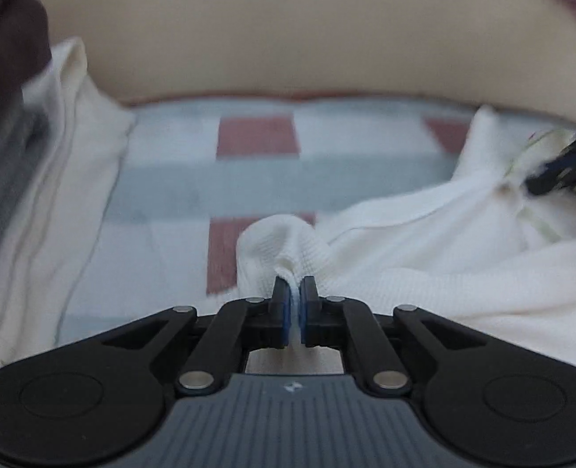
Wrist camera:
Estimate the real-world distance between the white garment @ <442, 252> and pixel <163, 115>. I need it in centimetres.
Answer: ~28.3 centimetres
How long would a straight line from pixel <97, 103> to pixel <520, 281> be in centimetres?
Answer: ~35.3 centimetres
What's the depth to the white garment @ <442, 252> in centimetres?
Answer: ~19.0 centimetres
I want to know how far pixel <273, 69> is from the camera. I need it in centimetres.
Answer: ~31.3 centimetres
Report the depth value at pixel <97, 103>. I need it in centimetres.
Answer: ~24.6 centimetres
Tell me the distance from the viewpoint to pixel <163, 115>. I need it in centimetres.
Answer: ~30.4 centimetres
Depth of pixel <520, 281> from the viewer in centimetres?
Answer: ~15.8 centimetres
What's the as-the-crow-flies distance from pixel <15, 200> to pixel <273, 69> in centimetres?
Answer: ~26.9 centimetres
